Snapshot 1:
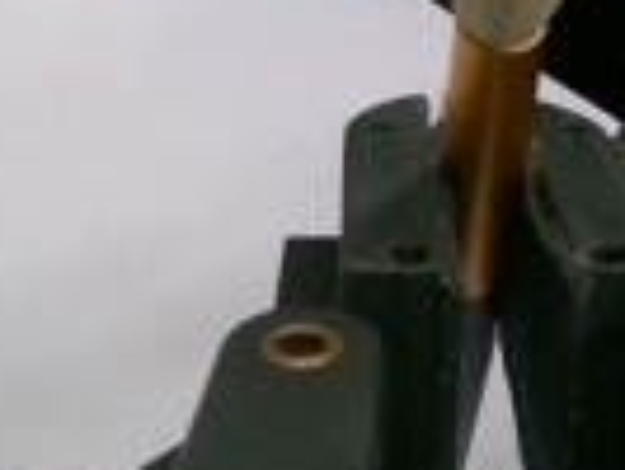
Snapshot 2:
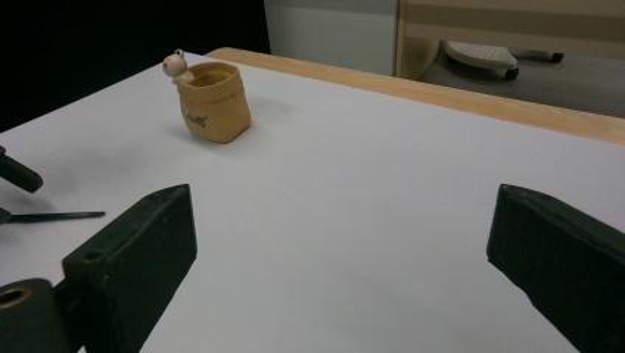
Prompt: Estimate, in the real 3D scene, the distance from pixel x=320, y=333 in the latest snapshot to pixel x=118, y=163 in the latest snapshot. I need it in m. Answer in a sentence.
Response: The distance from pixel x=320, y=333 in the latest snapshot to pixel x=118, y=163 in the latest snapshot is 0.317 m.

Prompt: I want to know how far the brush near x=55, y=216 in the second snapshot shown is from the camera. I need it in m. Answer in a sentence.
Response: The camera's distance to the brush near x=55, y=216 in the second snapshot shown comes out to 0.318 m.

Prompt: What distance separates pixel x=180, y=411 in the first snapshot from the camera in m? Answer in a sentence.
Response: In camera coordinates, pixel x=180, y=411 in the first snapshot has a depth of 0.278 m.

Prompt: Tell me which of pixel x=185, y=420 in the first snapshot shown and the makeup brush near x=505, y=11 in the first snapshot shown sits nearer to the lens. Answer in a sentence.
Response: Between pixel x=185, y=420 in the first snapshot shown and the makeup brush near x=505, y=11 in the first snapshot shown, the one more in the foreground is the makeup brush near x=505, y=11 in the first snapshot shown.

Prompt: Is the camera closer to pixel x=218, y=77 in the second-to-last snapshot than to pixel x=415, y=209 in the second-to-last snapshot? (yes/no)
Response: no

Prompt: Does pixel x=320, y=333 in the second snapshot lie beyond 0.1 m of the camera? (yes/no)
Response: yes

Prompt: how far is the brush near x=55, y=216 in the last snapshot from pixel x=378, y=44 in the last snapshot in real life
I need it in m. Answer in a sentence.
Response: A straight line from pixel x=378, y=44 in the last snapshot to the brush near x=55, y=216 in the last snapshot would be 1.424 m long.

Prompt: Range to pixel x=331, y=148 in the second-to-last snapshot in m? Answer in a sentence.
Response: The distance from the camera to pixel x=331, y=148 in the second-to-last snapshot is 0.402 m.

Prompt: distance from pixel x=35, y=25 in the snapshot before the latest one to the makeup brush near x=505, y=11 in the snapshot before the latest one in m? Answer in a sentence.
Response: Pixel x=35, y=25 in the snapshot before the latest one and the makeup brush near x=505, y=11 in the snapshot before the latest one are 0.345 m apart.

